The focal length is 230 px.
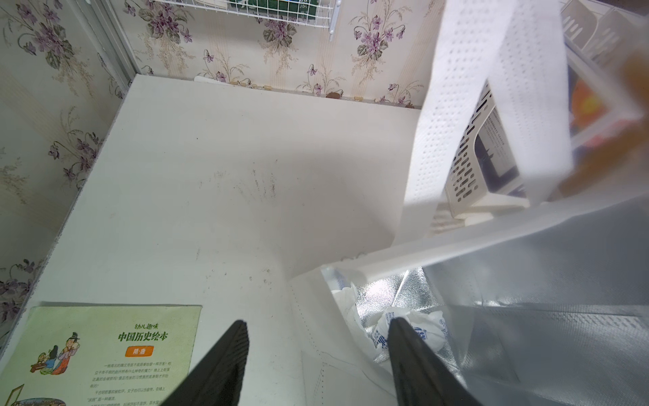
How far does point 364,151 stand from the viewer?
1.653ft

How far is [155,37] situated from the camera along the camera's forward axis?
0.467 meters

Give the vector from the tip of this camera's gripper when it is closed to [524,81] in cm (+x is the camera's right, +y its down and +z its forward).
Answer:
(8.6, -9.7, 0.0)

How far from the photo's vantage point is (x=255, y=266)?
1.146 ft

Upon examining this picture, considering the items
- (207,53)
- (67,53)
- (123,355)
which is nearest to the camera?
(123,355)

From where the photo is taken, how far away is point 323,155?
0.477m

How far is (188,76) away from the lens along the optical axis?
0.530m

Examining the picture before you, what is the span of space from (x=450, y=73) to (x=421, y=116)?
17 millimetres

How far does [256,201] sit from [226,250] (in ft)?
0.302

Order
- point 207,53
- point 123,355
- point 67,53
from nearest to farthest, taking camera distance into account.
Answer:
1. point 123,355
2. point 67,53
3. point 207,53

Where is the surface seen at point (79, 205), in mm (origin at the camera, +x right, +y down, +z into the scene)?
(-368, 7, 347)

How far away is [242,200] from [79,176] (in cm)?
29.8

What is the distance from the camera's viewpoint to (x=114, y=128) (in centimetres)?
41.8

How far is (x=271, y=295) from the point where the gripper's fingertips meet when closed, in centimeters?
26.3

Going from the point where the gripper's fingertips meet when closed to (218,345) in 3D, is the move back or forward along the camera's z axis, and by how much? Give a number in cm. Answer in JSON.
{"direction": "back", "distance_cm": 1.8}

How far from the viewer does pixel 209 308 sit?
0.314m

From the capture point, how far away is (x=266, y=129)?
0.482 metres

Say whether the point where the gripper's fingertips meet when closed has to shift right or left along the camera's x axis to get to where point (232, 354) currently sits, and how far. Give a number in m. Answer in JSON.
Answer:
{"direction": "left", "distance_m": 0.031}

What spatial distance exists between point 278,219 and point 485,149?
40.4 centimetres

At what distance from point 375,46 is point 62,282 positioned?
2.198ft

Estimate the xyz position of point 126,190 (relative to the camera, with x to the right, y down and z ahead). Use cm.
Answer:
(-31.5, -1.5, 37.0)

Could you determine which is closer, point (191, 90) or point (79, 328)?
point (79, 328)

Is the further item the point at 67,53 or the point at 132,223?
the point at 67,53

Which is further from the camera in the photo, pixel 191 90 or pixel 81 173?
pixel 191 90

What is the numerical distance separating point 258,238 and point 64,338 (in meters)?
0.249

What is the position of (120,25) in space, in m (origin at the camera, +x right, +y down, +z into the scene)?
(-0.393, -0.321, 0.447)

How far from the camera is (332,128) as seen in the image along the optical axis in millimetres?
519
